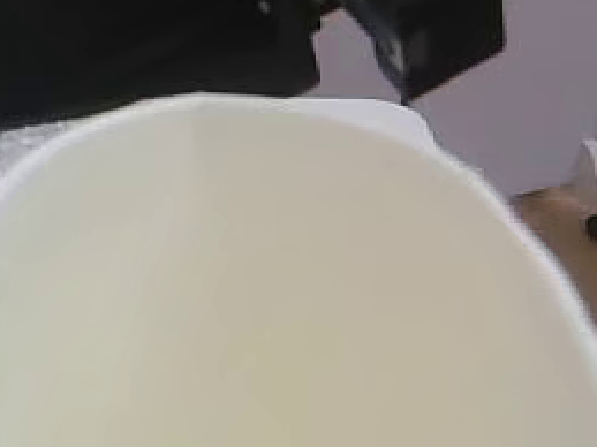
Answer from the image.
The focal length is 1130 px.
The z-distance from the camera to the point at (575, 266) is 1.837 m.
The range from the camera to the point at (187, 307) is 0.121 m.
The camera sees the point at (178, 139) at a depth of 0.111 m.
